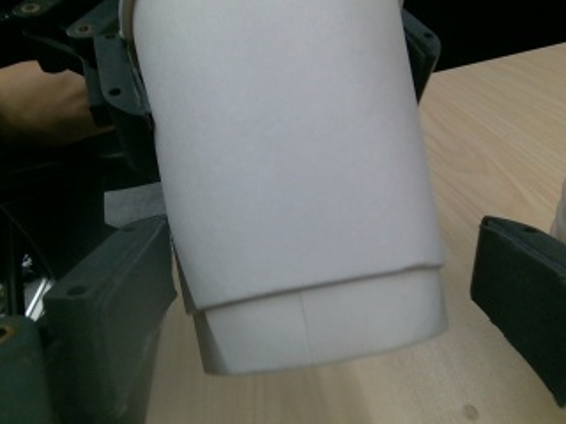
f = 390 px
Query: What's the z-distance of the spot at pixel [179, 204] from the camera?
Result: approximately 9.3 cm
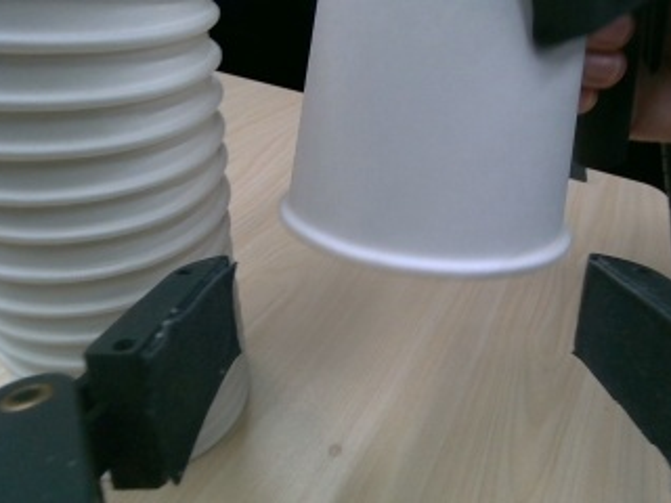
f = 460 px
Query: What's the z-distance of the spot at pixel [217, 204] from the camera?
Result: approximately 15.7 cm
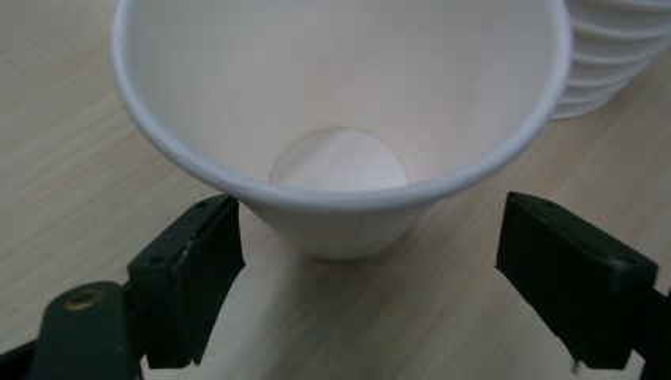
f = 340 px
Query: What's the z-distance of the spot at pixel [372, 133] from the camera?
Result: approximately 15.6 cm
